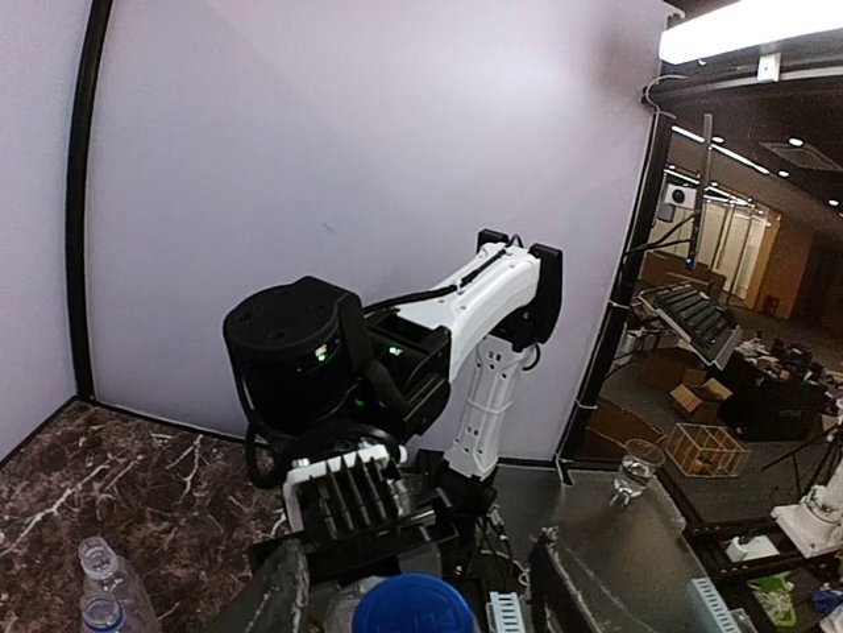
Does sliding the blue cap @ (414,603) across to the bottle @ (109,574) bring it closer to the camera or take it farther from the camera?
Farther.
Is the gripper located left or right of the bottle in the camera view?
Right.
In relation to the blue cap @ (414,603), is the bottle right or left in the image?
Left.
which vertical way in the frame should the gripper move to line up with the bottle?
Down.
